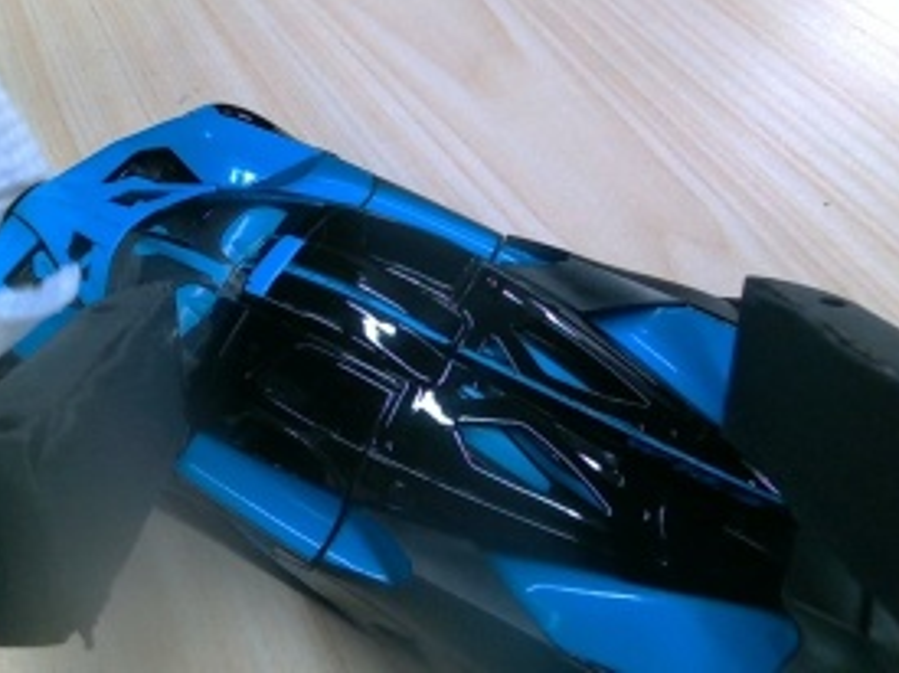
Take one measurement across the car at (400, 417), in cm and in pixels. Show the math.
Real span ≈ 6.3 cm
Endpoints: (329, 599), (478, 222)
Span in the image = sqrt((478 - 329)^2 + (599 - 222)^2) = 405 px
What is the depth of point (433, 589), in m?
0.087
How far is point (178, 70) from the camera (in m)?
0.185
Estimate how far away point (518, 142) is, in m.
0.170
